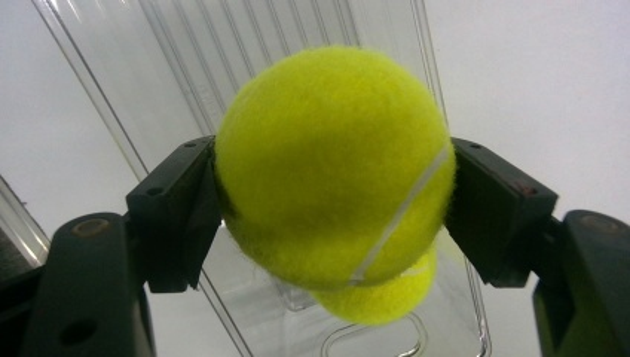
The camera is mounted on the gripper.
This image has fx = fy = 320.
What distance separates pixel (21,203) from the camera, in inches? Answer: 6.7 in, roughly.
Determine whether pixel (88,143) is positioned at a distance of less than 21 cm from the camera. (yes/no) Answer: Yes
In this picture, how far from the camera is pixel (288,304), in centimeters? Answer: Its depth is about 21.1 cm.
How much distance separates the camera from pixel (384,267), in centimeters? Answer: 8.2 cm, roughly.
